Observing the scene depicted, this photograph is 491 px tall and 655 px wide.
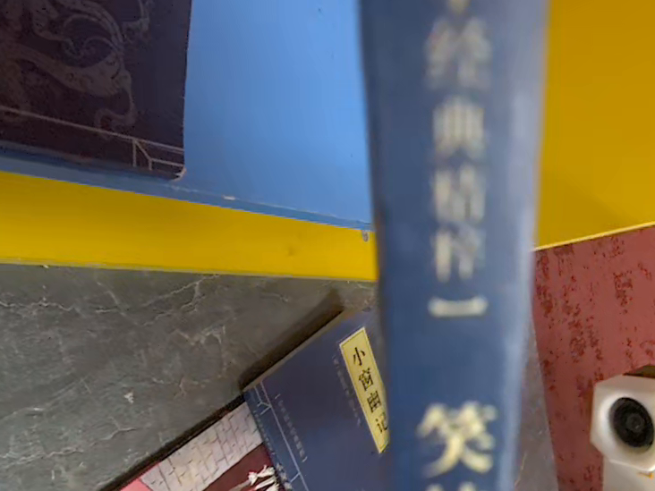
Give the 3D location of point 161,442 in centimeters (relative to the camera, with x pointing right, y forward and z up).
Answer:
(-9.2, 37.4, -10.8)

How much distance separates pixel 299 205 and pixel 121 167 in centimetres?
8.9

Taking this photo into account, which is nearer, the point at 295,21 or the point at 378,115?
the point at 378,115

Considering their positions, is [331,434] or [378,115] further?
[331,434]

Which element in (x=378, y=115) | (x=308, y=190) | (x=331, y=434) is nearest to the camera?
(x=378, y=115)

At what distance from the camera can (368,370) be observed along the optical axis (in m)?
0.488

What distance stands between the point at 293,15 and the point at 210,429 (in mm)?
233

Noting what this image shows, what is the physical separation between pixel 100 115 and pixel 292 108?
102 mm

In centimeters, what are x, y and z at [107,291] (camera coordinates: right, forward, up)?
(-11.8, 36.9, -2.5)

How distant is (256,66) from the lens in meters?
0.280

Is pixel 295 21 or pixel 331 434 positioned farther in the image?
pixel 331 434

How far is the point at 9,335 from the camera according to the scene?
1.082 feet

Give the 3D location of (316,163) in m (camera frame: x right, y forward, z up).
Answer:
(-0.003, 0.298, 0.037)

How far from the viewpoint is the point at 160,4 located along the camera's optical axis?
0.225 m

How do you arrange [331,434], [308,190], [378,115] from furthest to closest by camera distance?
[331,434] > [308,190] > [378,115]

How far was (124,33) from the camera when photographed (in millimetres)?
217

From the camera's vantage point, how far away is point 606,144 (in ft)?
1.355

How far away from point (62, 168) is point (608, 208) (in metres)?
0.349

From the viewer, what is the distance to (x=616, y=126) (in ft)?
1.340

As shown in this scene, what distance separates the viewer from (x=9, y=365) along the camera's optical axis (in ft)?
1.073

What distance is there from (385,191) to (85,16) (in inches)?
7.68

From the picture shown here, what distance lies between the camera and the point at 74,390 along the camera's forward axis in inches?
13.59

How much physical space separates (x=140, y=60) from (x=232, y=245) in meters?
0.213
